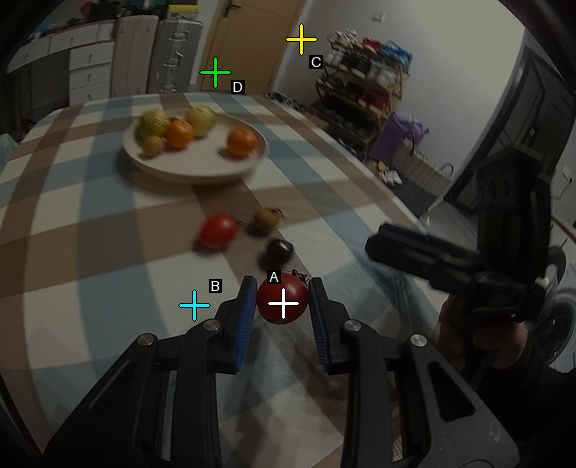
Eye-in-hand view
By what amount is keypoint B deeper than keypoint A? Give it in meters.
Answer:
The distance from the camera to keypoint B exceeds that to keypoint A by 0.059 m.
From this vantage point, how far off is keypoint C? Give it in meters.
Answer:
The depth at keypoint C is 2.108 m.
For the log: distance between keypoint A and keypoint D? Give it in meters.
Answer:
Measured in 3D, the distance from keypoint A to keypoint D is 2.825 m.
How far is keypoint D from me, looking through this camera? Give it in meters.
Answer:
The distance from the camera to keypoint D is 2.085 m.
